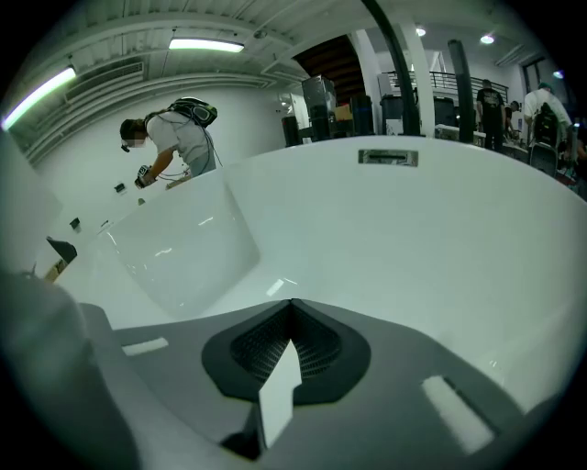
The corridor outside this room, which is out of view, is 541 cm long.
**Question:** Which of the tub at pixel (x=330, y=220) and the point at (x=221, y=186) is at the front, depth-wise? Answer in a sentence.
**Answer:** The tub at pixel (x=330, y=220) sits closer.

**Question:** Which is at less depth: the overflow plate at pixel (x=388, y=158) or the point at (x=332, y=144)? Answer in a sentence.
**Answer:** The overflow plate at pixel (x=388, y=158) is in front.

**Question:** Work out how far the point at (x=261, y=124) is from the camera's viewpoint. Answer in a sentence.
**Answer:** The camera is 328 centimetres from the point at (x=261, y=124).

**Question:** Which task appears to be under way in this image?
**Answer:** Possibly cleaning or wiping a bathtub

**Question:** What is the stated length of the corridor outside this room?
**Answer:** The corridor is stated to be 541 cm long.

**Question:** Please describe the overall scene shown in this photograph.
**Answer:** A wide-angle view looks across the interior of a glossy white bathtub, with a grey and black gripper in the foreground. A person in a white shirt wearing a backpack leans forward at the upper left, and other people stand in the background at the right. The room has white walls and bright ceiling lights.

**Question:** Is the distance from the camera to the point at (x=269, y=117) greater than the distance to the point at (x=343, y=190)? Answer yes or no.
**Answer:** yes

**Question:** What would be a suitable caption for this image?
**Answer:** Gripper view inside a white bathtub

